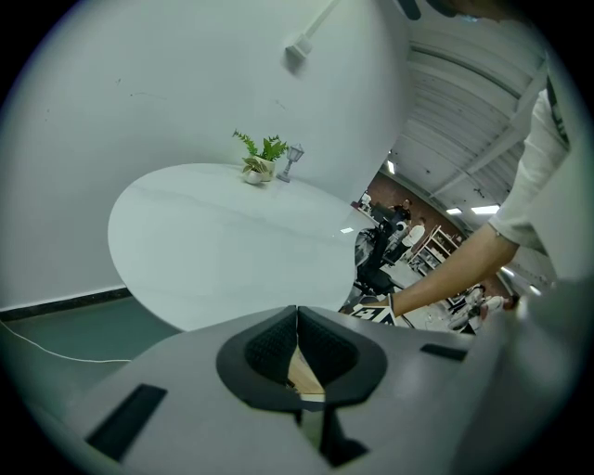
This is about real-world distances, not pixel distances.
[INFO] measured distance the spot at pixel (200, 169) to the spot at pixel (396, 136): 94.6 in.
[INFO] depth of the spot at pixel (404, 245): 118.6 in.
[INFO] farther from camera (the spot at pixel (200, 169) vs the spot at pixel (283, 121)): The spot at pixel (283, 121).
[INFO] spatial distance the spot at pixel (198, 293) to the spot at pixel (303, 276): 5.6 in.
